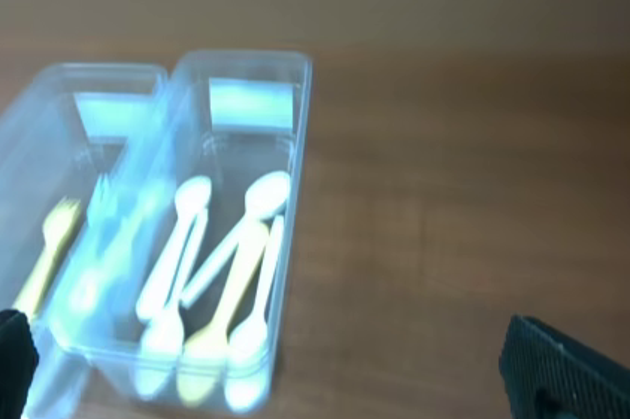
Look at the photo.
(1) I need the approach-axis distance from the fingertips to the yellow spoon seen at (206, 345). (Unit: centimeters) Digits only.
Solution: 19.3
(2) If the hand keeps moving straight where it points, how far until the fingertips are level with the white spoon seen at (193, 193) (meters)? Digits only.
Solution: 0.346
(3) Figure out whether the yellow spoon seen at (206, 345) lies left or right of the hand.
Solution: left
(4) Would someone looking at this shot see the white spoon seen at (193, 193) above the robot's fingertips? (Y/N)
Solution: Y.
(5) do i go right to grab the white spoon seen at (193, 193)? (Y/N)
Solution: N.
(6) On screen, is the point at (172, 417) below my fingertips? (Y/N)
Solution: Y.
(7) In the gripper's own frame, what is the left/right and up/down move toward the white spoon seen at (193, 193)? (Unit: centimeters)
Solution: 7.5 left; 15.6 down
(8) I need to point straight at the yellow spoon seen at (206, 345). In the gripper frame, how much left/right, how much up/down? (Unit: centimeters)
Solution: 4.6 left; 20.0 down
